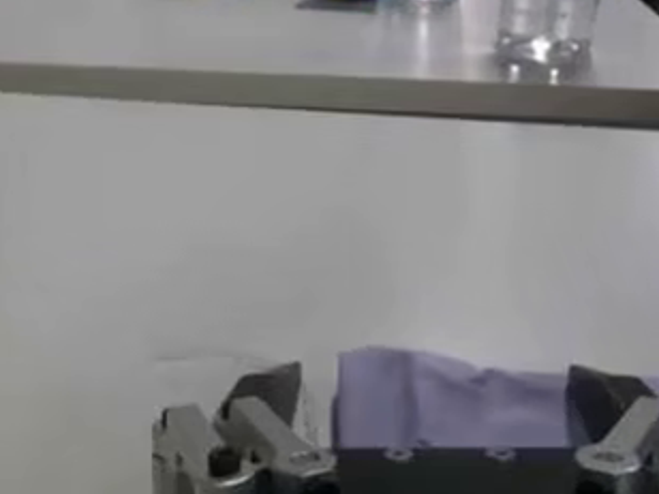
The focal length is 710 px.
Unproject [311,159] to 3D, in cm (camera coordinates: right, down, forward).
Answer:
(-0.8, -4.4, 35.6)

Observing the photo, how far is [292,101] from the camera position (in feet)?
1.509

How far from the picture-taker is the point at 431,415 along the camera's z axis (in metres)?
0.226

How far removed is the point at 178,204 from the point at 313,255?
0.238ft

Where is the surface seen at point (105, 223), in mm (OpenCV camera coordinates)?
(-94, -10, 308)

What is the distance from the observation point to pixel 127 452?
21.0cm

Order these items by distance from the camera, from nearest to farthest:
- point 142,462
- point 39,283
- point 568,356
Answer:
point 142,462 < point 568,356 < point 39,283

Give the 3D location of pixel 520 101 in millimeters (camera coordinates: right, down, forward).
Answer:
(125, -95, 446)

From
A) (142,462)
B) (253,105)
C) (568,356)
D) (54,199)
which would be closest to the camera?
(142,462)

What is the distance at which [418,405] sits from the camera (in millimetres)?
221

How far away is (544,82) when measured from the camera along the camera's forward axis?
443 millimetres

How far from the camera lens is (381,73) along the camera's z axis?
45.7 centimetres

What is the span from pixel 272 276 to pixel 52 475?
104 millimetres

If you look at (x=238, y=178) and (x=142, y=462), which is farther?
(x=238, y=178)

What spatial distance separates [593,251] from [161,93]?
0.299 meters

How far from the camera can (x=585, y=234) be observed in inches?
11.83

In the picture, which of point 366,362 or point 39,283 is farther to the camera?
point 39,283

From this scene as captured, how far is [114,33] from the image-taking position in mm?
517

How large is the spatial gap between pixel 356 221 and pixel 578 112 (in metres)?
0.218

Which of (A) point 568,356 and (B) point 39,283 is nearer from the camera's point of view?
(A) point 568,356

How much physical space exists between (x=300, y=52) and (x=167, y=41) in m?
0.097

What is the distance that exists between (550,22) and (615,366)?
0.301m

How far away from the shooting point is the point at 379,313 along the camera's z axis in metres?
0.259
